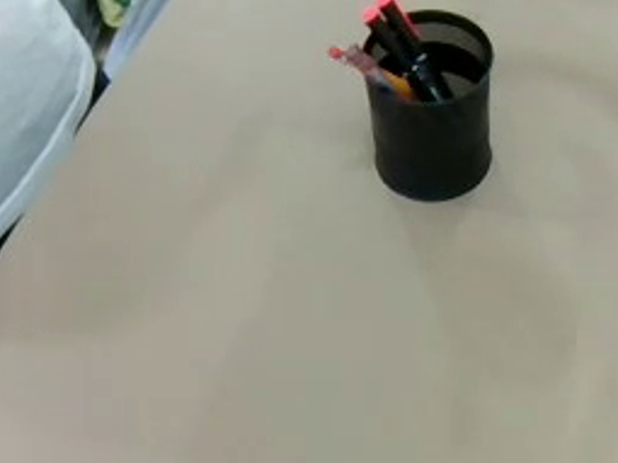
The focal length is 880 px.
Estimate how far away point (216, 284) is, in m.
0.589
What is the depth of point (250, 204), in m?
0.615
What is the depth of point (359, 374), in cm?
54.2
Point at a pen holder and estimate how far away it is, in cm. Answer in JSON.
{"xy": [432, 144], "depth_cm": 54.1}
